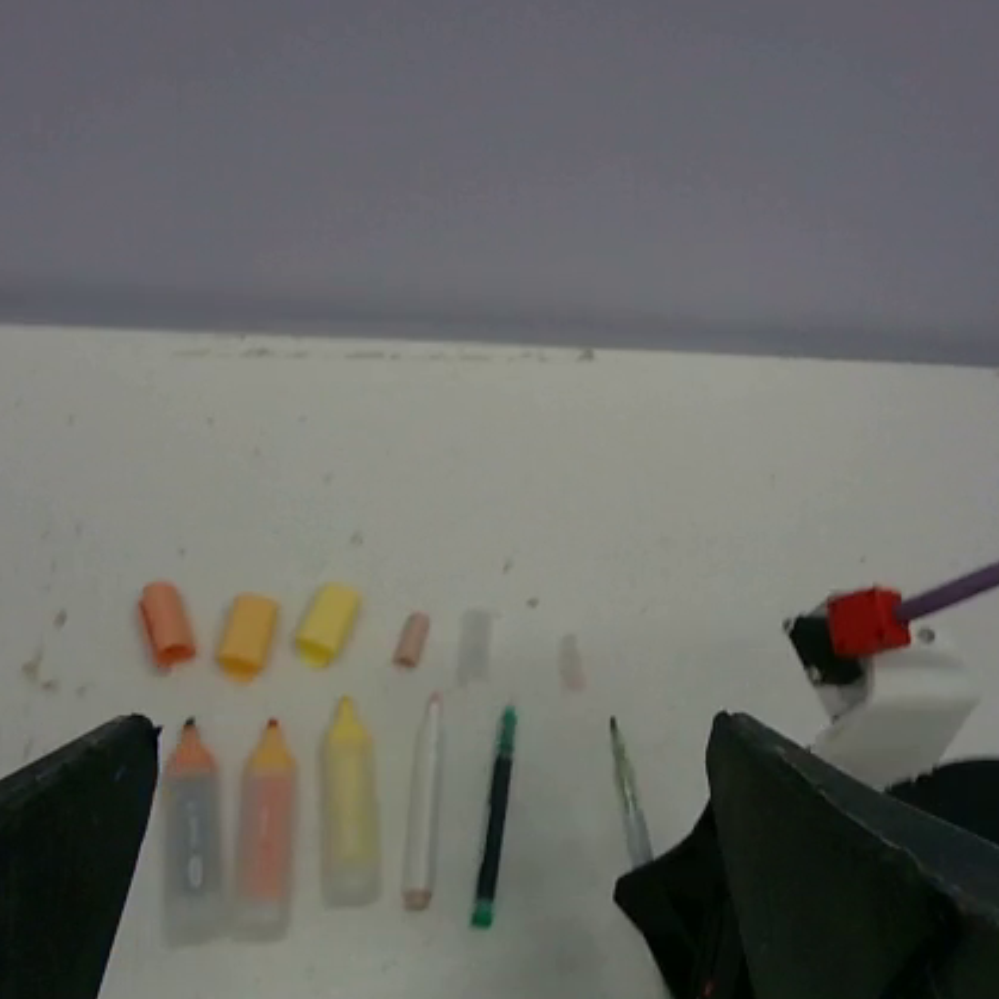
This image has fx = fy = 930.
Query: Wiping the photo from its left edge toward its right edge, which gets reached sooner, the dark green pen near <511, 716> or the orange cap near <160, 606>?
1. the orange cap
2. the dark green pen
Result: 1. the orange cap
Query: Suppose a robot labels objects in order along a horizontal pass, and the orange cap near <160, 606> gets a later label than the white pen near <420, 859>. Did it start at the left or right?
1. right
2. left
Result: 1. right
